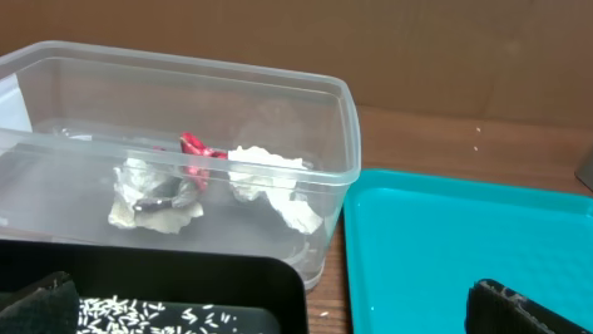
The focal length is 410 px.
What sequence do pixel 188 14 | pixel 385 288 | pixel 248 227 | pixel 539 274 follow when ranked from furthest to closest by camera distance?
pixel 188 14
pixel 539 274
pixel 385 288
pixel 248 227

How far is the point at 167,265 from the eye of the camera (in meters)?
0.266

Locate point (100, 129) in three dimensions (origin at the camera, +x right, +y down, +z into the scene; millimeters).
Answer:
(-217, -41, 437)

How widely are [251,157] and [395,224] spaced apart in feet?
0.509

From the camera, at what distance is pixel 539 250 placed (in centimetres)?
38.5

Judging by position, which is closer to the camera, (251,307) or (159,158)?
(159,158)

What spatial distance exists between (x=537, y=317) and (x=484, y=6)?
0.572 meters

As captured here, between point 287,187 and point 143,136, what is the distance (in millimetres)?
252

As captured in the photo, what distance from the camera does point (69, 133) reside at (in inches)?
16.81

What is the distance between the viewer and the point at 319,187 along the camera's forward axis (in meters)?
0.257

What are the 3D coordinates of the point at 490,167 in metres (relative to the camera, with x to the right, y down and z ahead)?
(0.238, 0.000, 0.513)

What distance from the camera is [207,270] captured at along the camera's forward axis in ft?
0.887

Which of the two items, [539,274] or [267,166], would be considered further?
[539,274]

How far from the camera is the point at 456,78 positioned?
0.608 m

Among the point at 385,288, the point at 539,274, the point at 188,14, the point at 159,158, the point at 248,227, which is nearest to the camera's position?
the point at 159,158

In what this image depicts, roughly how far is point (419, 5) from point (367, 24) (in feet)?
0.233

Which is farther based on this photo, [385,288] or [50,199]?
[385,288]

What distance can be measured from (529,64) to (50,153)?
2.025 feet

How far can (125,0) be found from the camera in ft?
1.796

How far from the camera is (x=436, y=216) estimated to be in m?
0.409

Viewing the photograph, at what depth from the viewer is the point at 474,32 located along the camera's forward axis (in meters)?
0.570

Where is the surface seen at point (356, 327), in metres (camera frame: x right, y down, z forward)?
(0.039, 0.105, 0.275)

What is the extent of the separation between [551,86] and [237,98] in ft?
1.586
